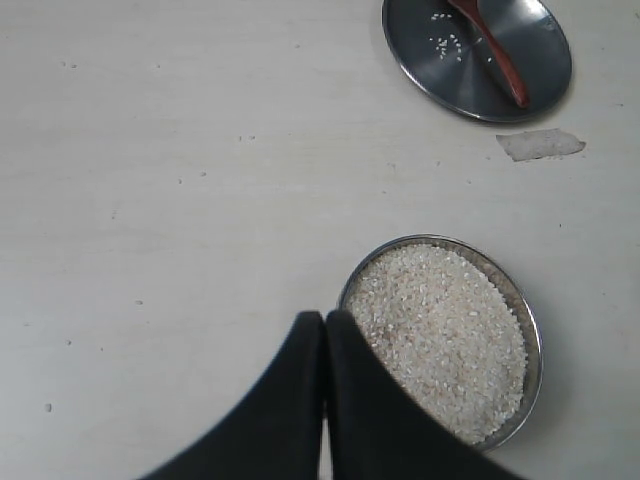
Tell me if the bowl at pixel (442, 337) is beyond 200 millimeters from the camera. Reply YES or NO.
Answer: YES
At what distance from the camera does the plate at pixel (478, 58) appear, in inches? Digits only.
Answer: 19.9
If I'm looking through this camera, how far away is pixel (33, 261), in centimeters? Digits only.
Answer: 35.2
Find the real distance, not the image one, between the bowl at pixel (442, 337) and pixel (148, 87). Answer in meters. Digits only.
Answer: 0.313
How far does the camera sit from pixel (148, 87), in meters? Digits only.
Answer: 0.424
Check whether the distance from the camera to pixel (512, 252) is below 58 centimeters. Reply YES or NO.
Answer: YES
